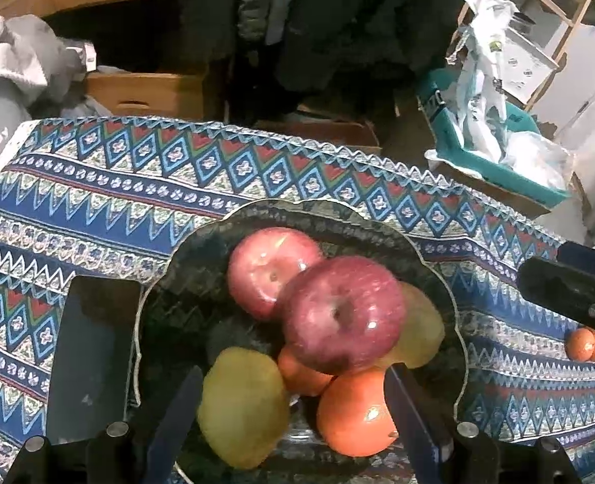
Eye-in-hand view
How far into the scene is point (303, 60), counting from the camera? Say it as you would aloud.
four hundred twenty-four millimetres

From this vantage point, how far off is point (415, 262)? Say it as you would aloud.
two hundred forty-seven millimetres

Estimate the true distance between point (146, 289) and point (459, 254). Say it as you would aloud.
three hundred one millimetres

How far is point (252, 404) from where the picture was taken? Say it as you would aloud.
one hundred sixty-seven millimetres

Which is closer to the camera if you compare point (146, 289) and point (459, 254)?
point (146, 289)

